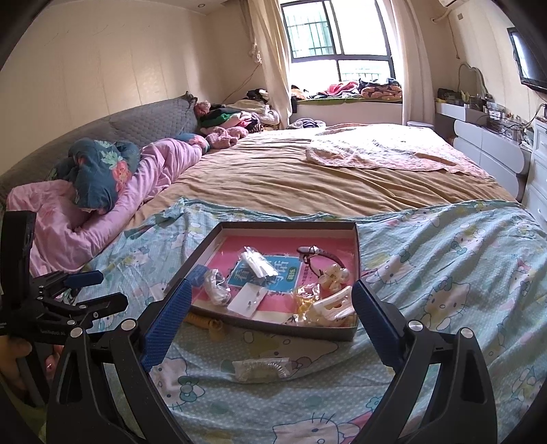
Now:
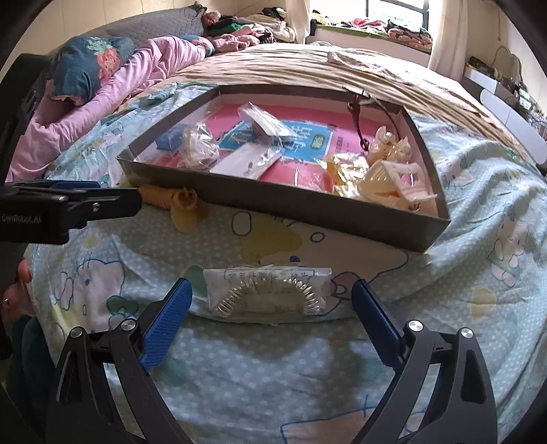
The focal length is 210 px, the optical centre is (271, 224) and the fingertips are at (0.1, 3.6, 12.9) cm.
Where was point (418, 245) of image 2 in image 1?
[345, 338]
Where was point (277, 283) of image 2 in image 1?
[266, 365]
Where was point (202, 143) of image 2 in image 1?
[219, 287]
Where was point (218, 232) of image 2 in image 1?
[237, 341]
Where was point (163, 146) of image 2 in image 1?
[192, 282]
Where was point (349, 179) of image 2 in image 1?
[304, 308]
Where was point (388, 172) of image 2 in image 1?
[316, 310]
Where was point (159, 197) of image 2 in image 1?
[200, 322]
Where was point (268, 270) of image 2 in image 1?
[261, 360]
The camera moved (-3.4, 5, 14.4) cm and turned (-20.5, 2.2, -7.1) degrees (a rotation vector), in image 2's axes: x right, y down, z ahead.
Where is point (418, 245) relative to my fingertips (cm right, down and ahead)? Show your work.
Match in image 1: (345, 338)
Lens distortion: too large to triangulate
Estimated depth: about 12.0 cm
Right of the camera: about 10.3 cm
Down from the camera: about 1.4 cm
From the fingertips = (right, down, depth) - fingertips = (10.3, 1.4, 12.0) - (0.1, 3.6, 12.9) = (10.2, -2.2, -0.9) cm
Would closing now pinch that exact spot? no
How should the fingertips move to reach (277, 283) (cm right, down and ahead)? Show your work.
Match in image 1: (266, 365)
Lens distortion: too large to triangulate
Estimated depth: about 10.4 cm
Right of the camera = (x - centre x) * depth / focal length = (277 - 271) * 10.4 / 210 = 0.3 cm
Down from the camera = (y - centre y) * depth / focal length = (283 - 224) * 10.4 / 210 = 2.9 cm
From the fingertips = (right, down, depth) - fingertips = (0.3, 2.9, 10.4) - (0.1, 3.6, 12.9) = (0.2, -0.7, -2.5) cm
Would closing now pinch that exact spot? maybe
